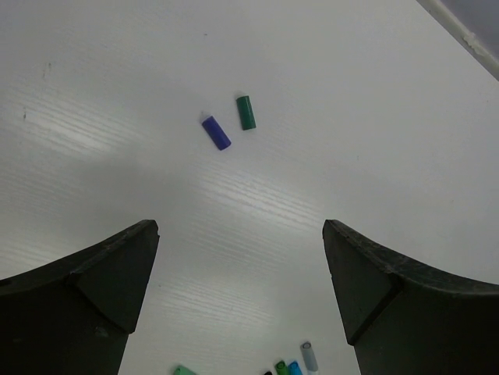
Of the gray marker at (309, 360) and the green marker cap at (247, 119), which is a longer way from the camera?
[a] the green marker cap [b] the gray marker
b
